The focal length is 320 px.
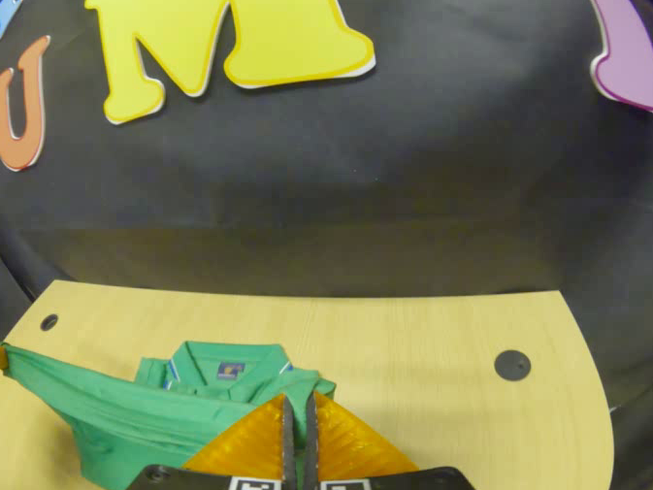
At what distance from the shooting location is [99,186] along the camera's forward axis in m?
0.375

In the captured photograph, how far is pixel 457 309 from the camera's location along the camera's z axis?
43.5 centimetres

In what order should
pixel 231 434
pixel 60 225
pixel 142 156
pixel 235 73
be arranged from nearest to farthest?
pixel 231 434
pixel 235 73
pixel 142 156
pixel 60 225

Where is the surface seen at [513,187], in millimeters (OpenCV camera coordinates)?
(204, -73, 290)

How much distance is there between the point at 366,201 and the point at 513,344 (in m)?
0.304

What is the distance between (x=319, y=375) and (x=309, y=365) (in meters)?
0.023

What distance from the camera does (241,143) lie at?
0.308 m

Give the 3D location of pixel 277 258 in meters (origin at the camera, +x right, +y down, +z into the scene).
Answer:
(-0.067, 0.021, 0.424)

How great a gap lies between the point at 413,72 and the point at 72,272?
799 mm

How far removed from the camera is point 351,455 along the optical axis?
0.081 m

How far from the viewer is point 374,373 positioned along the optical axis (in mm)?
356

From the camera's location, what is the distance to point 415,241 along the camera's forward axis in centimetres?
37.0

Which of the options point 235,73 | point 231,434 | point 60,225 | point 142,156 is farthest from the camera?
point 60,225

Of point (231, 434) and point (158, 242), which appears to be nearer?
point (231, 434)

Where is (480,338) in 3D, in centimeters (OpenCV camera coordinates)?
(21.9, 14.4, 38.1)

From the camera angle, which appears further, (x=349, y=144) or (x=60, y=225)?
(x=60, y=225)

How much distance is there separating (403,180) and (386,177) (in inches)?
0.70

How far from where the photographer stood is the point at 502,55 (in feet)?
0.638

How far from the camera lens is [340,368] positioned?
36.7cm

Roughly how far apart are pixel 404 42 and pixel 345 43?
5.2 cm

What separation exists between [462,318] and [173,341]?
443 mm

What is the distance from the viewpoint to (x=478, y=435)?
0.254 m

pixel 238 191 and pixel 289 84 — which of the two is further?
pixel 238 191
